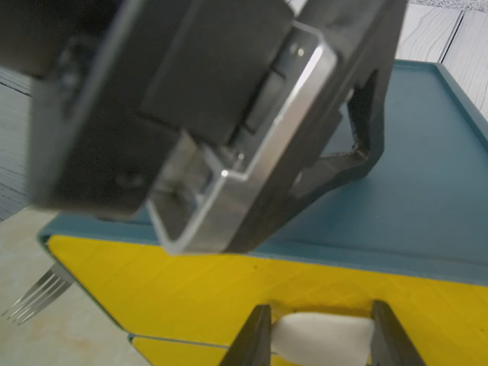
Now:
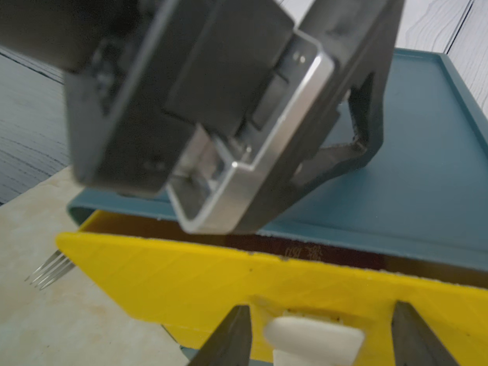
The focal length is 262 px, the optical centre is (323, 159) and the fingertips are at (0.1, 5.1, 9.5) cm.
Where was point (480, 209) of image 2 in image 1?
out of view
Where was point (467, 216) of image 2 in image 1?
[481, 228]
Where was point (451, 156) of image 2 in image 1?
[457, 165]
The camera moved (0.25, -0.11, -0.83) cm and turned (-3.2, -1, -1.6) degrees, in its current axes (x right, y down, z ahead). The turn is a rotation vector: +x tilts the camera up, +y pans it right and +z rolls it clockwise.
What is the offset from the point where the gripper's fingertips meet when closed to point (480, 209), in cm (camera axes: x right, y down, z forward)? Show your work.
In image 1: out of view, so can't triangulate
Depth ≈ 11.2 cm
Right of the camera = (x − centre x) × depth ÷ focal length = (480 − 323) × 11.2 ÷ 262 = 6.7 cm
Down from the camera = (y − centre y) × depth ÷ focal length = (209 − 159) × 11.2 ÷ 262 = 2.1 cm
Offset = (right, down, depth) − fingertips = (6.7, 2.1, 11.2) − (0.1, 5.1, 9.5) = (6.6, -3.0, 1.7) cm
If I closed now, would that point be between the fingertips? no
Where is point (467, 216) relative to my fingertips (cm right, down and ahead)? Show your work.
In image 1: (481, 228)
Lens distortion: small, but non-square pixels can throw off triangulation
Depth ≈ 10.9 cm
Right of the camera ≈ 6.0 cm
Down from the camera ≈ 2.2 cm
Offset = (right, down, depth) − fingertips = (6.0, 2.2, 10.9) − (0.1, 5.1, 9.5) = (5.9, -2.9, 1.4) cm
If I closed now, would that point be between the fingertips? no
